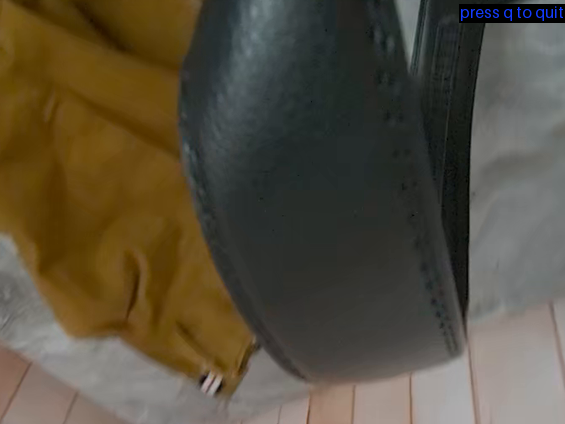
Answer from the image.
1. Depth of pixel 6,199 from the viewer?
approximately 0.304 m
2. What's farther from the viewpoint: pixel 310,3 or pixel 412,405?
pixel 412,405
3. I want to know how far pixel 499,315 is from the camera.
approximately 0.482 m
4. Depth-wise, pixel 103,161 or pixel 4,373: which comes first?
pixel 103,161
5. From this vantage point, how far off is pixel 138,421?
approximately 0.709 m
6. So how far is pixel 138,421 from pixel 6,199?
approximately 0.485 m
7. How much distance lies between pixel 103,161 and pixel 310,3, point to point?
approximately 0.280 m
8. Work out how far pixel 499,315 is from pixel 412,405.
approximately 0.107 m
